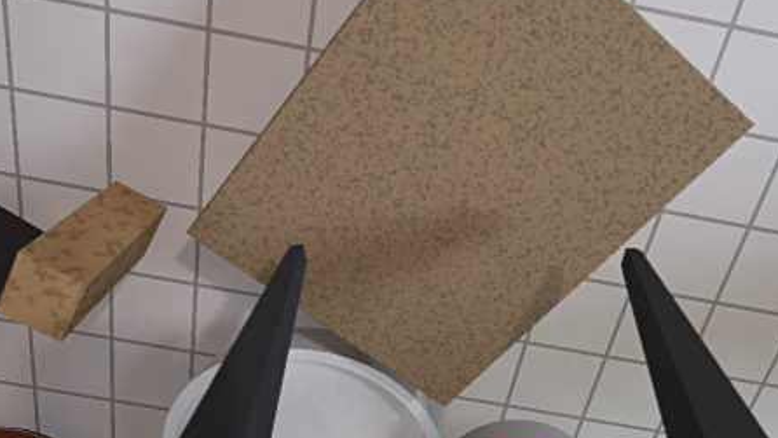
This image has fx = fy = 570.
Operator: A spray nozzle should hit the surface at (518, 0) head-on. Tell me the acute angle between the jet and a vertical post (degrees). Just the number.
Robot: 0
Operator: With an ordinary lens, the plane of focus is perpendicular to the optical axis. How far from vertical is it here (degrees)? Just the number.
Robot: 63
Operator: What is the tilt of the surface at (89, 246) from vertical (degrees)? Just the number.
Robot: 0
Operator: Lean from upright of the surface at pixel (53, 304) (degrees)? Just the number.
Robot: 90
